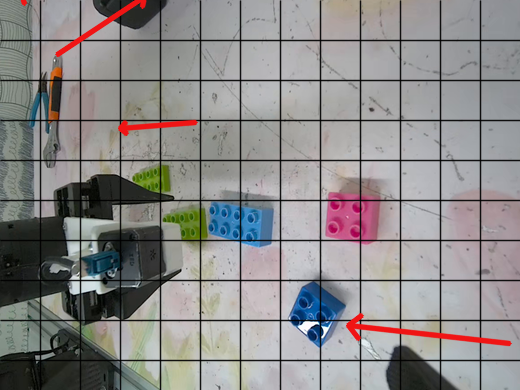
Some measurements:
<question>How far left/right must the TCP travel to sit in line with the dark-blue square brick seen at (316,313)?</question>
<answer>Approximately 2.2 in to the right.</answer>
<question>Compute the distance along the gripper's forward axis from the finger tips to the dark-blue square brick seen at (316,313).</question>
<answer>The dark-blue square brick seen at (316,313): 4.1 in.</answer>
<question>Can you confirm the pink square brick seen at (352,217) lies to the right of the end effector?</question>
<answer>yes</answer>
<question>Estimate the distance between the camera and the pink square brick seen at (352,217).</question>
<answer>I'd estimate 8.4 in.</answer>
